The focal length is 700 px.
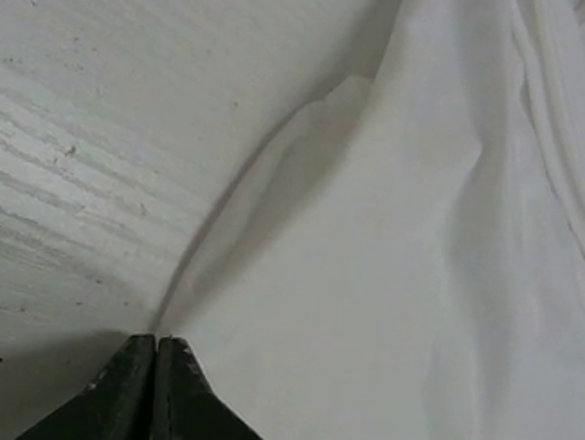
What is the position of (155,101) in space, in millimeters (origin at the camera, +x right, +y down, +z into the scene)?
(-29, -25, 149)

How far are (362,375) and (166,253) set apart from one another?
8.6 cm

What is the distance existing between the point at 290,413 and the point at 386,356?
4.4cm

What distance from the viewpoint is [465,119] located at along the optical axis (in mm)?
234

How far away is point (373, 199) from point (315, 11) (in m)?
0.05

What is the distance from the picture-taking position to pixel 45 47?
12.9cm

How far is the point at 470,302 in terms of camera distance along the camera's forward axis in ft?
0.82

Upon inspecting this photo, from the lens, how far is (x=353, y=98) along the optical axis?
7.74 inches

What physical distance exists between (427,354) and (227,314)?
9.3 cm

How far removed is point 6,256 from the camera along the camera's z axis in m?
0.12

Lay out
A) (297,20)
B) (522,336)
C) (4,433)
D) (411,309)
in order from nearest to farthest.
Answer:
1. (4,433)
2. (297,20)
3. (411,309)
4. (522,336)

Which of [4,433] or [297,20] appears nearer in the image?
[4,433]

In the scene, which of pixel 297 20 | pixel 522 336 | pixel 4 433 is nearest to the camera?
pixel 4 433

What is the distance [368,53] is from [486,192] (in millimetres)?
72

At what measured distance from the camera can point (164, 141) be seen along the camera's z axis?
0.15 metres

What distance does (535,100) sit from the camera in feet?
0.87

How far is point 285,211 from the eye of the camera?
0.18 meters

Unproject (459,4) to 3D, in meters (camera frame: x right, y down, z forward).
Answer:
(0.049, -0.064, 0.227)

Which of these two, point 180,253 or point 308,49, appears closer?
point 180,253

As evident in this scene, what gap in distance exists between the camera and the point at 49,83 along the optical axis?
0.427 feet

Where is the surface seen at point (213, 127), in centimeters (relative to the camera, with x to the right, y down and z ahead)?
(-1.8, -2.1, 16.1)

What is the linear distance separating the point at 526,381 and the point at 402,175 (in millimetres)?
119

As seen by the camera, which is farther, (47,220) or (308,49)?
(308,49)
